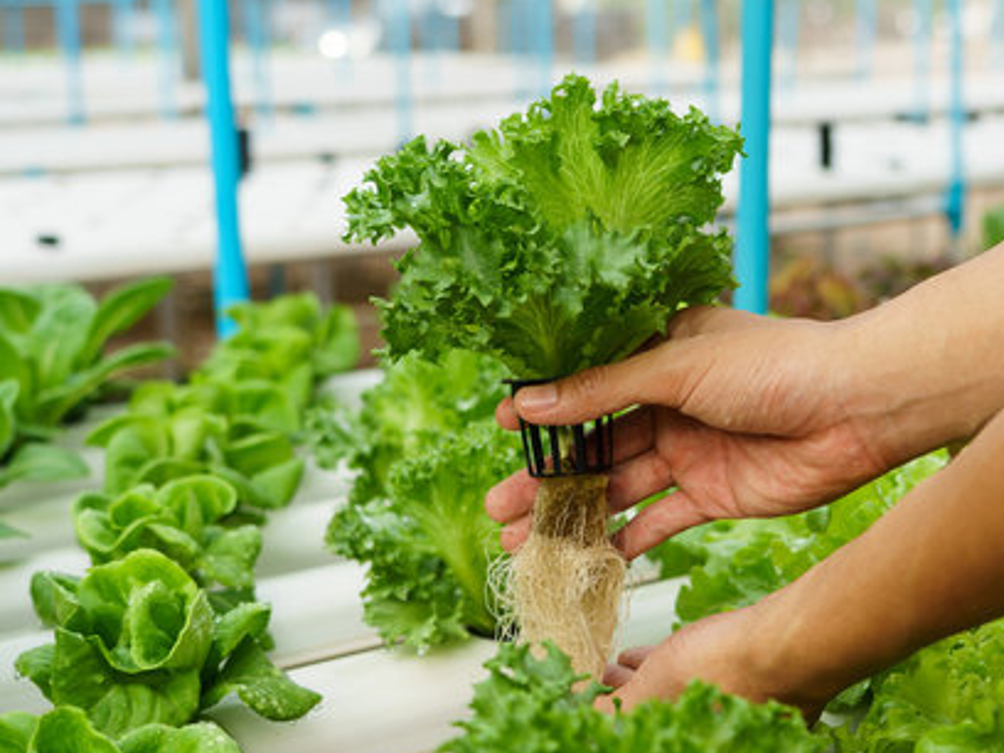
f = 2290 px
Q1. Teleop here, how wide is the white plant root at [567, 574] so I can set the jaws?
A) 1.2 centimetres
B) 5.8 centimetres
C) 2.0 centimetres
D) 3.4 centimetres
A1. B

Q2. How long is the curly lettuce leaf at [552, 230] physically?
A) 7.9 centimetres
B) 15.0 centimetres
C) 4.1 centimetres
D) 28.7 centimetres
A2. B

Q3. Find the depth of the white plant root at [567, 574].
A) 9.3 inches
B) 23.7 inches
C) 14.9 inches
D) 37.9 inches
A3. D

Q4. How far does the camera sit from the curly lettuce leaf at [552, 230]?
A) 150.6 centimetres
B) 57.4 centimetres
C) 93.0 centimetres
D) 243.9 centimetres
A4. C

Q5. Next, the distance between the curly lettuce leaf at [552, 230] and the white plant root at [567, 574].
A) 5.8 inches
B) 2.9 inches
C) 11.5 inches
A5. A

